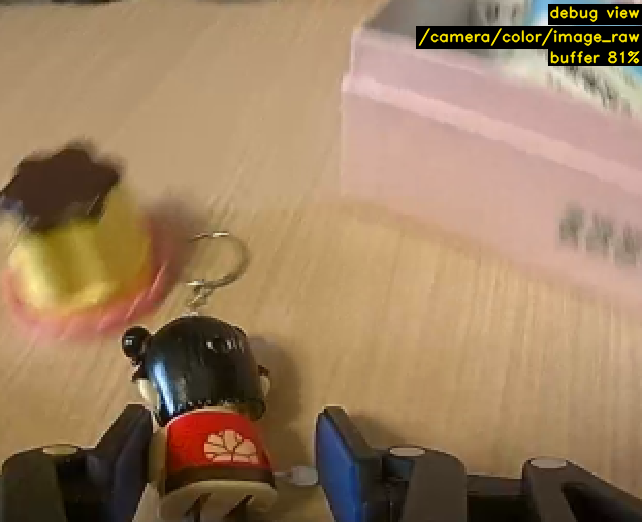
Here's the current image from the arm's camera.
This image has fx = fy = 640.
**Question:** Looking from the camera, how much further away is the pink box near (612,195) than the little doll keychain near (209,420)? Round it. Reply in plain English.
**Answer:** 5 centimetres farther.

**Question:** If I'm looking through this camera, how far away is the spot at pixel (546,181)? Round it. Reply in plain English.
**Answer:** Close to 18 centimetres.

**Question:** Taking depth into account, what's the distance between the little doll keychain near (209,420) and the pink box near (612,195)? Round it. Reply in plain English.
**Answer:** Around 12 centimetres.

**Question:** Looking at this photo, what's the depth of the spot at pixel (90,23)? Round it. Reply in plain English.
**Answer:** Roughly 33 centimetres.

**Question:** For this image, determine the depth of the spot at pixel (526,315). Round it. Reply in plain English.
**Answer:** Maybe 19 centimetres.

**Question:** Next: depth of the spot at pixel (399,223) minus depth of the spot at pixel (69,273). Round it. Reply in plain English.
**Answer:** by 4 centimetres

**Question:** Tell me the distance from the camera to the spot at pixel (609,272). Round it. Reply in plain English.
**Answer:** Depth: 19 centimetres.

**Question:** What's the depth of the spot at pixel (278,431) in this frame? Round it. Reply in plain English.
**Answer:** Looks like 17 centimetres.

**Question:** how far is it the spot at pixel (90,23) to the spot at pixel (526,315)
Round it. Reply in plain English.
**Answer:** Close to 28 centimetres.

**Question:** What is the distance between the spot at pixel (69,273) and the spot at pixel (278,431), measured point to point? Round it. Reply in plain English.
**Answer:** Somewhere around 7 centimetres.

